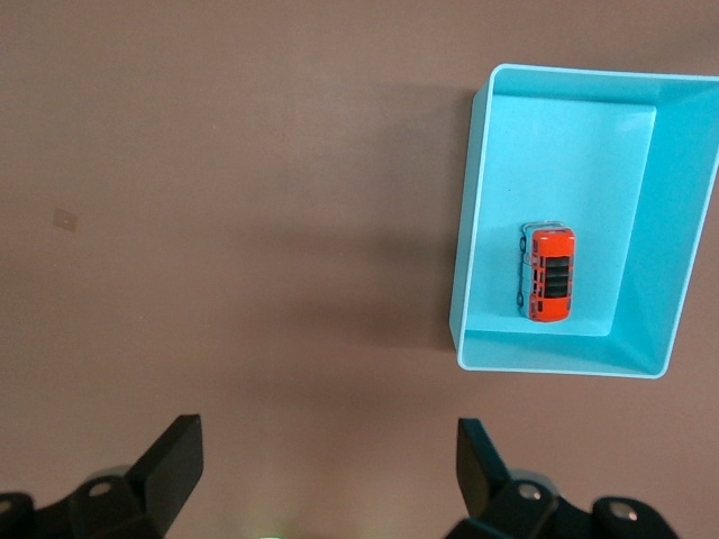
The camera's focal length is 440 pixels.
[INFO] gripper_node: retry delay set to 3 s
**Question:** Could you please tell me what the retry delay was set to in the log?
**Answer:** 3 s

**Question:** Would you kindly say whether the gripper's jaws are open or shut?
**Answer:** The gripper's jaws are wide open.

**Question:** Guess how far the blue box at (472, 225) is from the lens. I need it in inches.
**Answer:** Approx. 17.6 inches.

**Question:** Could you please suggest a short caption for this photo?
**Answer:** Toy vehicle in a light blue box

**Question:** Checking: how far is the point at (199, 399) from my camera right now? I need it in inches.
**Answer:** Approx. 23.7 inches.

**Question:** From this vantage point, how far off is the orange bus at (551, 276)? I need it in inches.
**Answer:** Approx. 20.0 inches.

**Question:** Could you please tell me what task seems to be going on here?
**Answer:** A gripper seems to be either picking up a toy vehicle from a container or has just placed it there.

